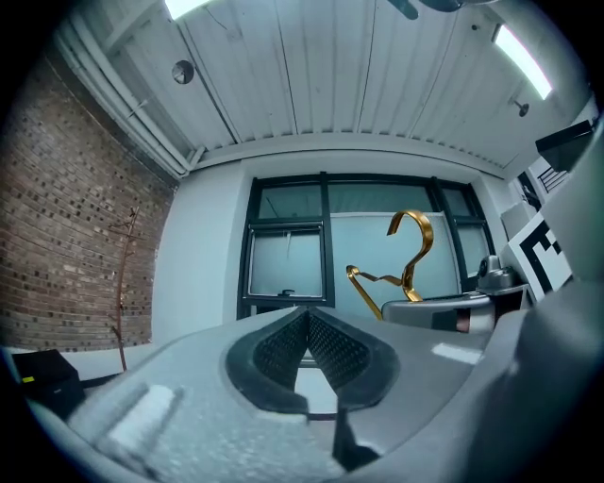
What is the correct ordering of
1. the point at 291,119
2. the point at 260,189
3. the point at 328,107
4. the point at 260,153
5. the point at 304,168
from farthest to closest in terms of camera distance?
the point at 260,189
the point at 304,168
the point at 260,153
the point at 291,119
the point at 328,107

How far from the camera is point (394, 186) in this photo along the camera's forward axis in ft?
5.536

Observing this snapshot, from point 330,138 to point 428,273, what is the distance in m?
1.893

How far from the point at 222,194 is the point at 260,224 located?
553mm

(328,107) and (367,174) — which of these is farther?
(367,174)

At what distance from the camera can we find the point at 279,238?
152.7 centimetres

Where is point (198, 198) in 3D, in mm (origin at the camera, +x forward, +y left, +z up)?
(1443, 1253, 484)

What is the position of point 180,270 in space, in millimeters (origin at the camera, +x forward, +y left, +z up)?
(1179, 1261, -321)

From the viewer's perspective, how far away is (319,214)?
5.355 ft

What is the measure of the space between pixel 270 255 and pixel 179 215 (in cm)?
124.1

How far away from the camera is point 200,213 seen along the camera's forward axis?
136.7cm

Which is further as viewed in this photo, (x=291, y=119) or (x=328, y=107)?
(x=291, y=119)

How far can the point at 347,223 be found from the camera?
1.493 m

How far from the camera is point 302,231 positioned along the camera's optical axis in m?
1.530

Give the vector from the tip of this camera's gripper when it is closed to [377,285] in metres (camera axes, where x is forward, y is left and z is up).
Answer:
(1.171, -0.724, -0.405)

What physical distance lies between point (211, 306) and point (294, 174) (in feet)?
5.623

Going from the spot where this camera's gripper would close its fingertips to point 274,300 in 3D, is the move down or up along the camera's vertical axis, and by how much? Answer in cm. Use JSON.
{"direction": "down", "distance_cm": 55.0}

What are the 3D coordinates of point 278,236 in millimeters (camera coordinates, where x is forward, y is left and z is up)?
(1534, 271, 30)

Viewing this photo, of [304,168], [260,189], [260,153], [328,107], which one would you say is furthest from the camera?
[260,189]

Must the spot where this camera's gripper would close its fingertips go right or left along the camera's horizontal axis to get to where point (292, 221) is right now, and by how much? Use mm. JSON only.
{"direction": "left", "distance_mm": 130}

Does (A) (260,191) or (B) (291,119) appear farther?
(A) (260,191)

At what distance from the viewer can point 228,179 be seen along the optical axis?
147.3cm

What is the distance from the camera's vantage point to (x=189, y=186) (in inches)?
60.49

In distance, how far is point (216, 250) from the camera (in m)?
1.206

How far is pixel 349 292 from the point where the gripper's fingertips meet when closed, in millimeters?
1335

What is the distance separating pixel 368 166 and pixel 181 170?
7.565ft

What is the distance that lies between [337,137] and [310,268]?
1.484 meters
